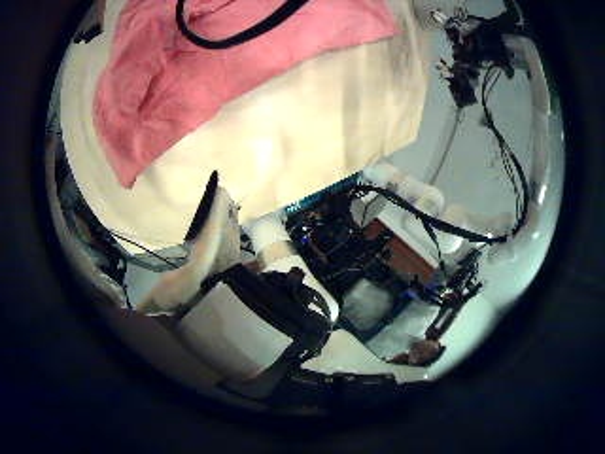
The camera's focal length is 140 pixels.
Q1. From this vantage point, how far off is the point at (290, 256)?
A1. 26 cm.

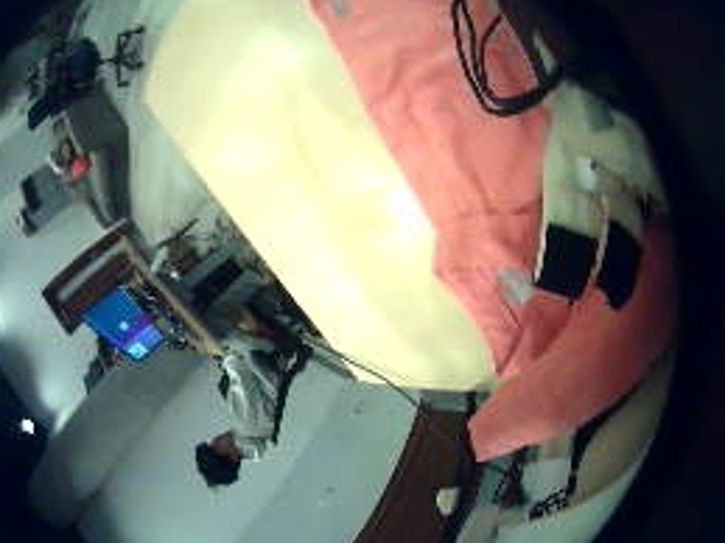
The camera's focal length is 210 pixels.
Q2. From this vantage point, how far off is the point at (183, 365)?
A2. 158 cm.

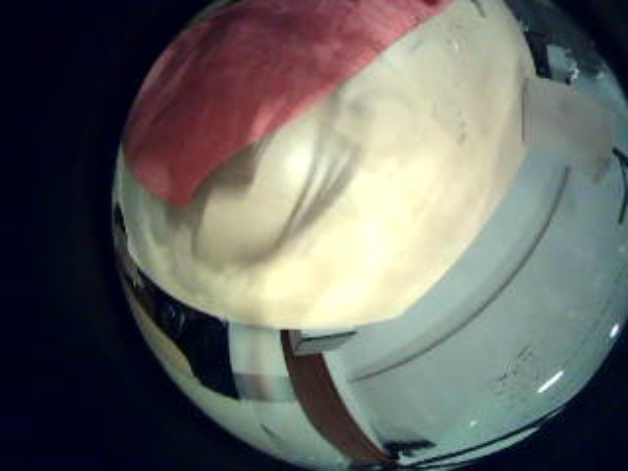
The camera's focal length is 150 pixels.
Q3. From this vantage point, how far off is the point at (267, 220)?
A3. 9 cm.

